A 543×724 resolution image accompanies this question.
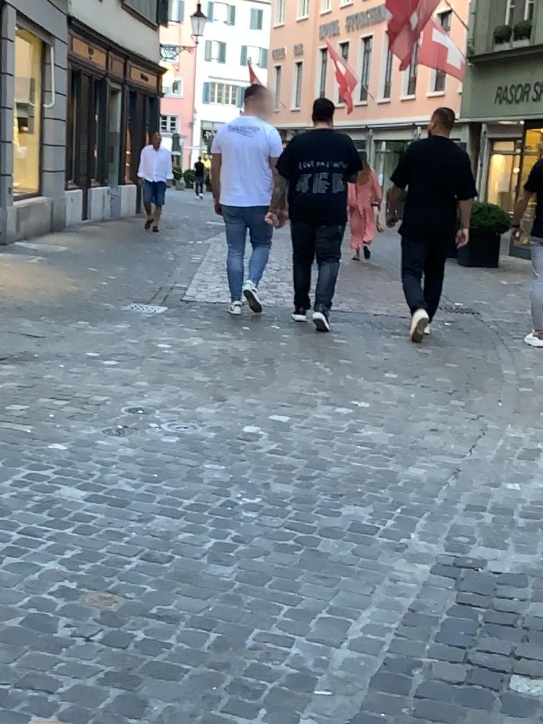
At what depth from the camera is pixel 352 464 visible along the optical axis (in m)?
4.68

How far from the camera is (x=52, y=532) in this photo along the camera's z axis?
3579 millimetres

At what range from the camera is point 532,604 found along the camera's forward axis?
3.29 meters

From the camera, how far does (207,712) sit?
2529 mm

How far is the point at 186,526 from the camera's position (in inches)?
148

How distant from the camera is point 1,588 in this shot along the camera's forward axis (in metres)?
3.10

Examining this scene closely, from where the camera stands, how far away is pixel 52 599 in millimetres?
3064

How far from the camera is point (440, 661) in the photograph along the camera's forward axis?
9.47 ft
